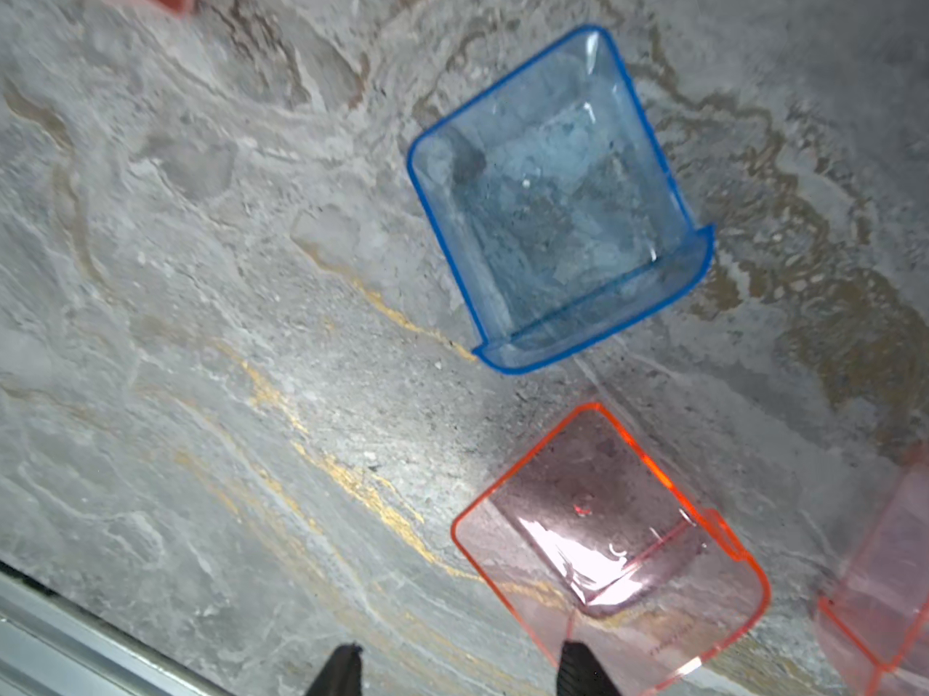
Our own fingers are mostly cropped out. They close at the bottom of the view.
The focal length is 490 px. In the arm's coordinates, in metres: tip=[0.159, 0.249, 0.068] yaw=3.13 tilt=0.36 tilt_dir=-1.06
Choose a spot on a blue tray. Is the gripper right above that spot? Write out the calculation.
Blue tray: at (575, 246)
Going straight down, the gripper lands at: (504, 539)
Gap right in the picture: about 0.018 m
Gap up in the picture: about 0.082 m
Picture right, in the arm's axes = (cos(yaw), sin(yaw)) = (cos(3.13), sin(3.13)) = (-1.000, 0.012)
Picture up, in the arm's axes = (-sin(yaw), cos(yaw)) = (-0.012, -1.000)
Move = gap right * picture right + gap up * picture up = 0.018 * (-1.000, 0.012) + 0.082 * (-0.012, -1.000) = (-0.019, -0.082) m
New position = tip + move = (0.159, 0.249) + (-0.019, -0.082) = (0.140, 0.167) m
Length of the move = sqrt((-0.019)^2 + (-0.082)^2) = 0.084 m
Lined up (within 0.02 m)? 0.084 >= 0.02, so no
